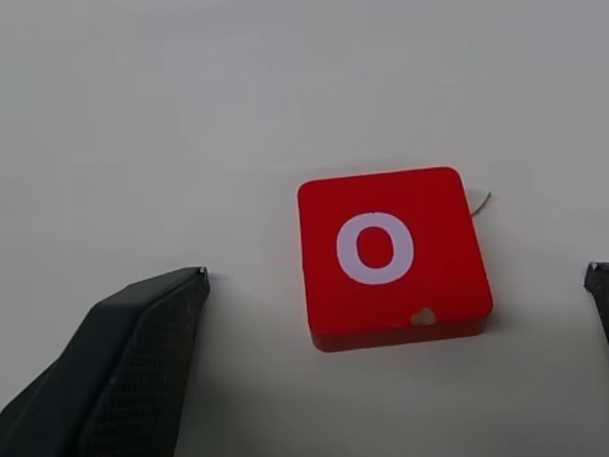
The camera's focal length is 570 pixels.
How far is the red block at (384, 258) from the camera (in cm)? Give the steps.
Physical size ≈ 3.2 cm
Edges: (304, 268), (478, 248)
Size in pixels = √((478 − 304)² + (268 − 248)²) = 175 px
Distance from the camera = focal length × physical size / size in pixels = 570 × 3.2 / 175 = 10.4 cm
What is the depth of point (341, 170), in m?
0.126
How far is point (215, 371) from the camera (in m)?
0.105
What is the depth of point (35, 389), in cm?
6.3
